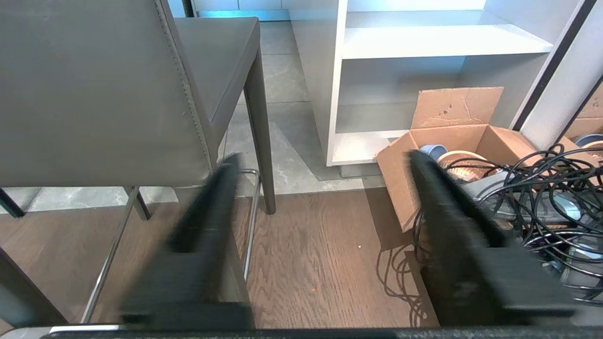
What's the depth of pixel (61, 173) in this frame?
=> 27.3 centimeters.
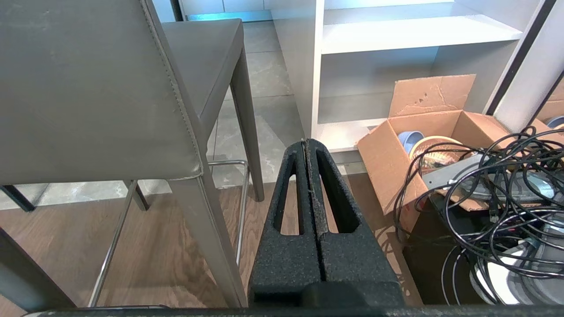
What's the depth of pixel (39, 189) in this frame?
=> 100.6 centimeters.
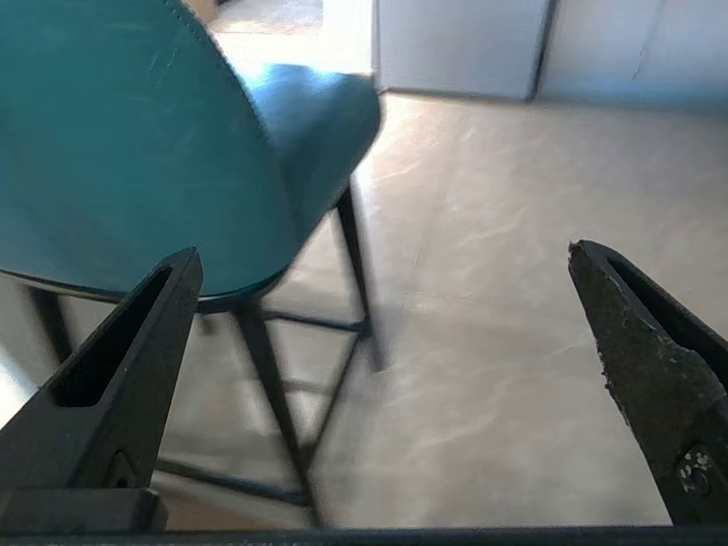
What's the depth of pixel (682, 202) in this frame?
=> 139.4 centimeters.
